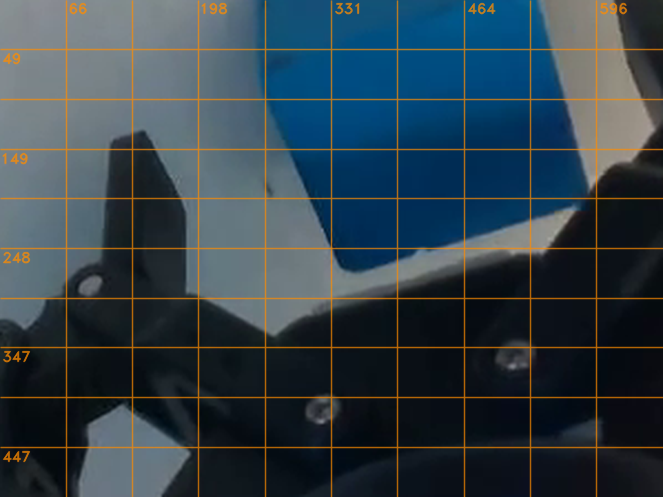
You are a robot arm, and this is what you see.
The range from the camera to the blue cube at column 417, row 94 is 9.5 inches.
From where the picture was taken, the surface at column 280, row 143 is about 12.0 inches away.
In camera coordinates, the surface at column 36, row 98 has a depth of 11.6 inches.
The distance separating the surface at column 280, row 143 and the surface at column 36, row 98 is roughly 2.2 inches.
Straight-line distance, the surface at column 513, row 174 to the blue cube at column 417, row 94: 1.0 inches.
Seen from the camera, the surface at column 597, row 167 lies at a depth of 12.3 inches.
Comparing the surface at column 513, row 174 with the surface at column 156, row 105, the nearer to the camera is the surface at column 513, row 174.
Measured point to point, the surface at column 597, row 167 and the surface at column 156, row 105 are 4.0 inches apart.
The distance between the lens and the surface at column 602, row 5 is 11.4 inches.
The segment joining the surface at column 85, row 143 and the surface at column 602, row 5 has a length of 4.5 inches.
